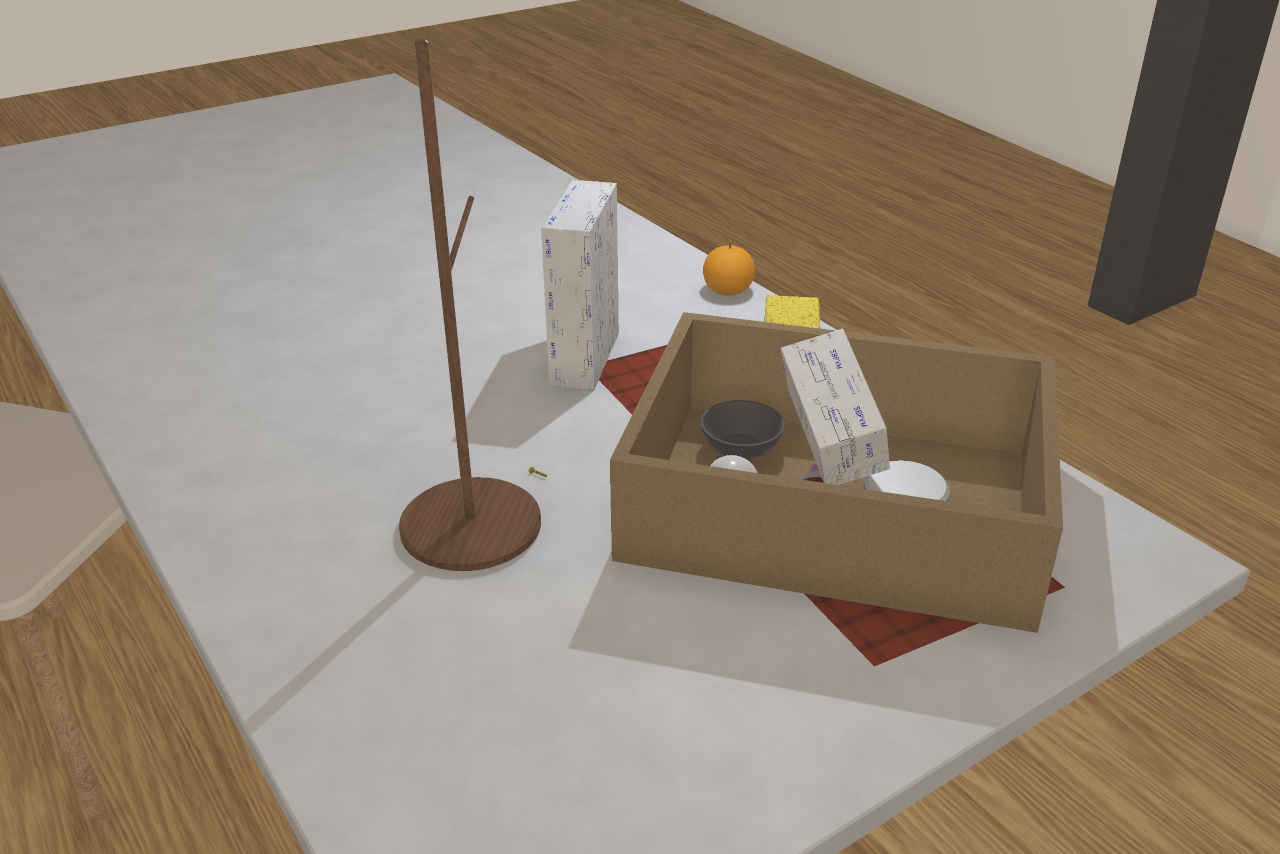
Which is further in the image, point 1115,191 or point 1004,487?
point 1115,191

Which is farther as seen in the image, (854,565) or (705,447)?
(705,447)

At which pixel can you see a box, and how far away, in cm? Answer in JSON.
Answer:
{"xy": [836, 408], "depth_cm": 114.0}

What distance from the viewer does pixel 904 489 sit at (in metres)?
1.19

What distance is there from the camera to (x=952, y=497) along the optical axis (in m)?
1.24

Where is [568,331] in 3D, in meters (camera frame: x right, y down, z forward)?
(-0.083, -0.111, 1.391)

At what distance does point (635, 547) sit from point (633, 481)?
78 millimetres

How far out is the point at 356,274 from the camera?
5.561 feet

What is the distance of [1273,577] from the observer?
231.9cm

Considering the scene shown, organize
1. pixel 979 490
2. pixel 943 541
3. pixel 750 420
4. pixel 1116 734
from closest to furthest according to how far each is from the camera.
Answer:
pixel 943 541
pixel 979 490
pixel 750 420
pixel 1116 734

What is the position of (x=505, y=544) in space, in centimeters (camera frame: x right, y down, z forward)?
(-13.1, 11.5, 116.4)

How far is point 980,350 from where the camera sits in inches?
49.84

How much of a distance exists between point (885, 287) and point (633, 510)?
2394 millimetres

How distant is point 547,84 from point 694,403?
382.0cm

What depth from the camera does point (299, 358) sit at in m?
1.50

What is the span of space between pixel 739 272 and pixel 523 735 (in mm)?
802

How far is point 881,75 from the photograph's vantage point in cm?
485.6

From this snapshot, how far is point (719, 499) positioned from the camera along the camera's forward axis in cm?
109.0
